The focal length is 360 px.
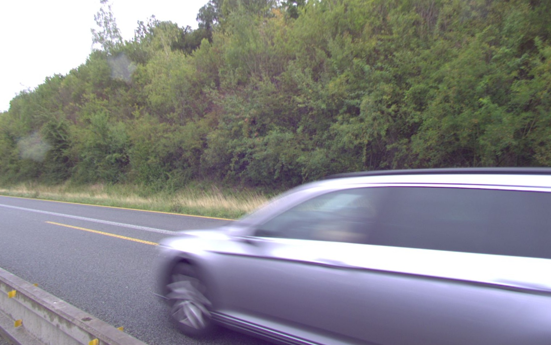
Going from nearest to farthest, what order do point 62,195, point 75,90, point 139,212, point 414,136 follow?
point 414,136 < point 139,212 < point 62,195 < point 75,90

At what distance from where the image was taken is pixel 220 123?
743 inches

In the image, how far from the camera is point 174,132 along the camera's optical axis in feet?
69.0

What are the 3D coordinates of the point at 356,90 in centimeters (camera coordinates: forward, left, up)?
(1384, -299, 299)

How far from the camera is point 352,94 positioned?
47.1ft

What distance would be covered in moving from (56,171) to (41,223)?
20.2 metres

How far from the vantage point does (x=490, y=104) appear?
11.3 metres

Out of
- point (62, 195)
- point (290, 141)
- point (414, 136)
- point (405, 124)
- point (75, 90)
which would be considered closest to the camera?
point (414, 136)

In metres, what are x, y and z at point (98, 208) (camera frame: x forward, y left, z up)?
(15.47, 7.90, -1.56)

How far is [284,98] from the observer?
15560 millimetres

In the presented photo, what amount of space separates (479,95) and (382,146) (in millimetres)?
3205

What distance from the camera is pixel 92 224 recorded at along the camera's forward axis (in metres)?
10.5

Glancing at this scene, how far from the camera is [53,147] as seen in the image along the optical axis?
27.7 meters

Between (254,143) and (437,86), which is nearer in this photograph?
(437,86)

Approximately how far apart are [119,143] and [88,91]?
1915 centimetres

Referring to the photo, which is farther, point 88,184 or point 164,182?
point 88,184

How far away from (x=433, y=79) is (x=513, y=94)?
211 cm

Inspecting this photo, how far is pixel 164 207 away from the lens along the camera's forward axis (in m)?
14.5

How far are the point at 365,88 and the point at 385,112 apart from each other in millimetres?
2015

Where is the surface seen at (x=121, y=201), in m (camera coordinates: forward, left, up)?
(17.16, 7.57, -1.38)

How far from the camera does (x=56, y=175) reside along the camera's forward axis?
27770 millimetres

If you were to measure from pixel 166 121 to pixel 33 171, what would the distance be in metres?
15.8

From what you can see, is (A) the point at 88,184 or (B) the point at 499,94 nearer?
(B) the point at 499,94
